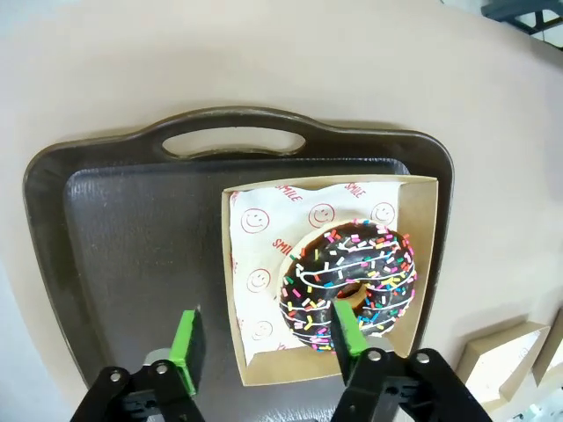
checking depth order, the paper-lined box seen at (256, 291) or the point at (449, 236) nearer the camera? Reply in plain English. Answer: The paper-lined box seen at (256, 291), by the look of it.
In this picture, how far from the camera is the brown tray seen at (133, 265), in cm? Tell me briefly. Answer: 21.4 cm, roughly.
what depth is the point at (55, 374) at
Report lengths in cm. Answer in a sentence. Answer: It's about 23.9 cm away.
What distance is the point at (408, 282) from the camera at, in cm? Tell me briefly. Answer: 19.6 cm.
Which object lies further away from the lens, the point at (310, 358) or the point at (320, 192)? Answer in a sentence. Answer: The point at (310, 358) lies farther out.
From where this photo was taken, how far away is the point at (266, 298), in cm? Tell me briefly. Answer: Approximately 21.3 cm.
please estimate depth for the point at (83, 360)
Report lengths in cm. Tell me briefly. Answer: Maybe 21.3 cm.
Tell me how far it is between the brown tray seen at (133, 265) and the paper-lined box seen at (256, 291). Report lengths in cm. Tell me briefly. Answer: Around 9.2 cm, point to point.
